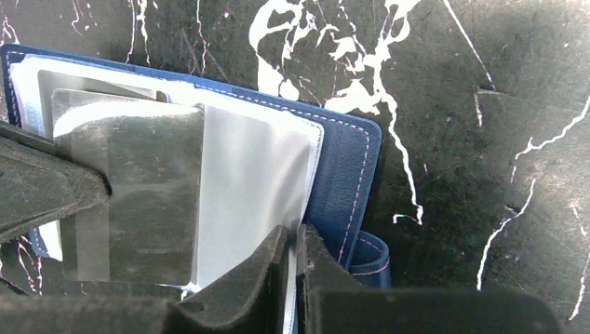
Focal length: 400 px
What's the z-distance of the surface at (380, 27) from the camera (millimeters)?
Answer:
124 mm
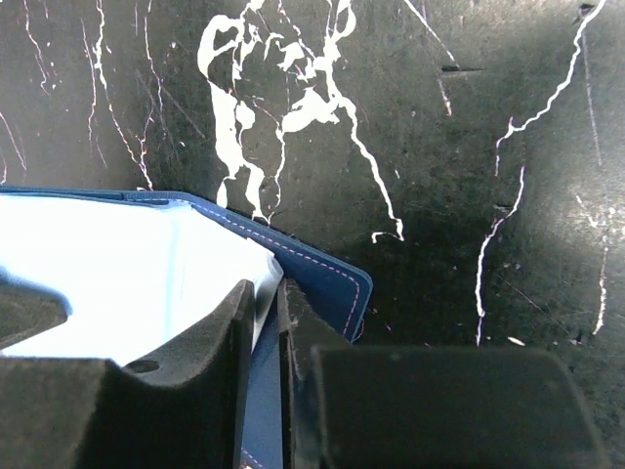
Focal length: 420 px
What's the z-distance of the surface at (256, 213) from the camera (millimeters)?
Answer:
151 mm
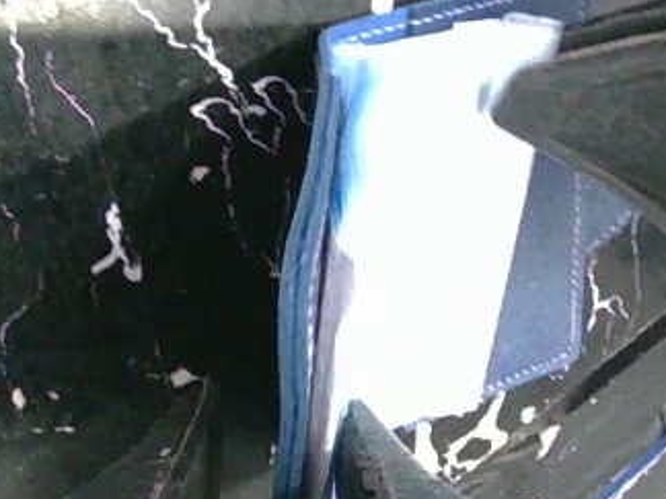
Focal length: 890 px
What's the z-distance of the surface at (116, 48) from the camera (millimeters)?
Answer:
138 mm
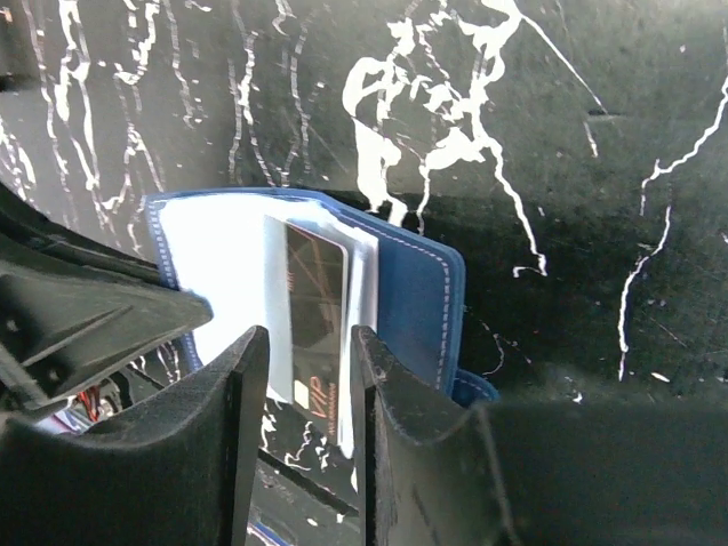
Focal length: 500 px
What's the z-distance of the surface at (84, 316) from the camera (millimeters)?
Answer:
205 mm
